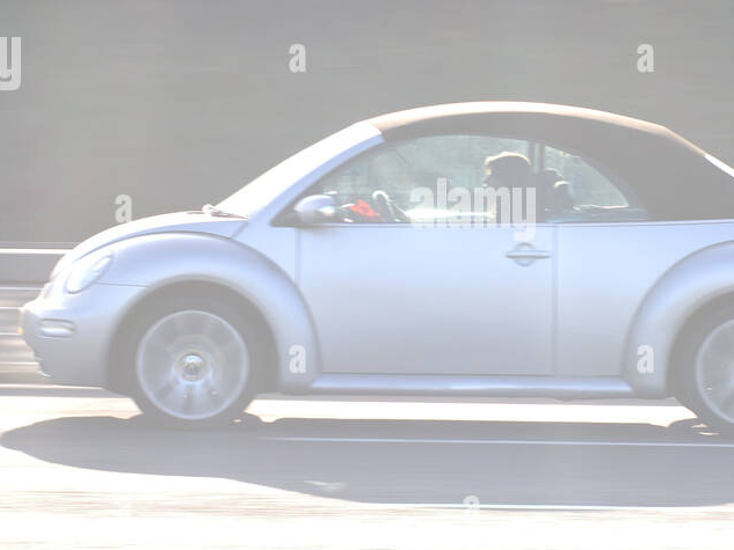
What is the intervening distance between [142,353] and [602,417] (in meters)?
2.79

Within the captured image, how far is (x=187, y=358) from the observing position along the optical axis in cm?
982

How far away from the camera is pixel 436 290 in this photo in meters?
9.64

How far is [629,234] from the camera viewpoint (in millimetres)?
9709

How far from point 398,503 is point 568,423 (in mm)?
2876

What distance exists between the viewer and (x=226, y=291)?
31.9 feet

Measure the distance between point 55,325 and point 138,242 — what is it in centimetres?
61

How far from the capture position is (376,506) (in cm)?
775

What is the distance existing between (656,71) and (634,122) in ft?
71.9

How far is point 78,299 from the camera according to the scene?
9.77m

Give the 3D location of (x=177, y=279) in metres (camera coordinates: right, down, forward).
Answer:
(-0.98, 0.02, 9.71)

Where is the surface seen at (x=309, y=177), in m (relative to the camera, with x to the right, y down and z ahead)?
(-0.31, -0.52, 9.86)

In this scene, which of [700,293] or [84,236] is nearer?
[700,293]

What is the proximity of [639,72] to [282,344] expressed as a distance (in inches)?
898

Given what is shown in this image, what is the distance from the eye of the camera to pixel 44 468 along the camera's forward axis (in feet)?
28.5

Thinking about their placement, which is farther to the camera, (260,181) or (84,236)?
(84,236)

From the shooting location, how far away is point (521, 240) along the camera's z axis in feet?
31.7

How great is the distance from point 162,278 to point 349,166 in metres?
1.15

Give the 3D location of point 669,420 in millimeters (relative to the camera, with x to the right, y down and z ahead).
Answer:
(1752, 847, 10656)

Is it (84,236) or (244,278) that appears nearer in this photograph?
(244,278)

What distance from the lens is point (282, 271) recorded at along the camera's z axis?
382 inches
